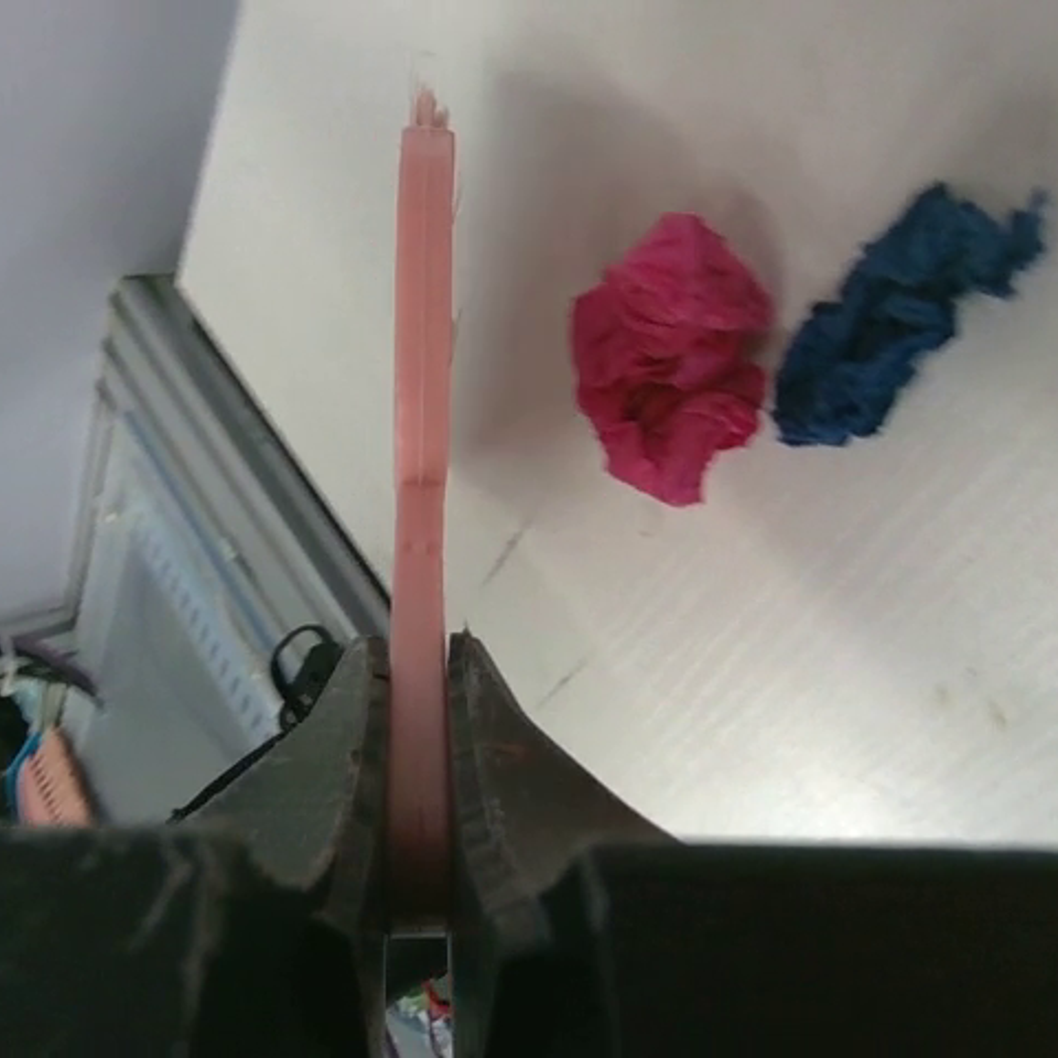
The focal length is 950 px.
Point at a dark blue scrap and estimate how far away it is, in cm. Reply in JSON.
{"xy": [946, 254], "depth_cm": 16.4}
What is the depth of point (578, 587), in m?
0.273
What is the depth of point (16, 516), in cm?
55.0
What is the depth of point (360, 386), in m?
0.330
